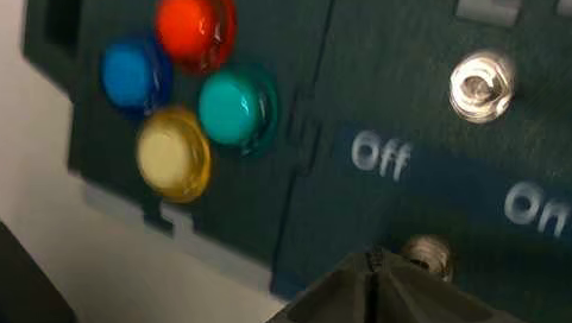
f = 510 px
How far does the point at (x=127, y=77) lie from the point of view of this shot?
0.189 metres.
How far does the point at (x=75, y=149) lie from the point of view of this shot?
0.224 metres.
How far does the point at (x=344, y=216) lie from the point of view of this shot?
0.154 metres.
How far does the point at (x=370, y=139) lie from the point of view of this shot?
0.148 metres.
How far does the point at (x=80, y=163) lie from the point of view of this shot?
0.223 metres.
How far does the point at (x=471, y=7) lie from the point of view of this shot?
0.130 metres.
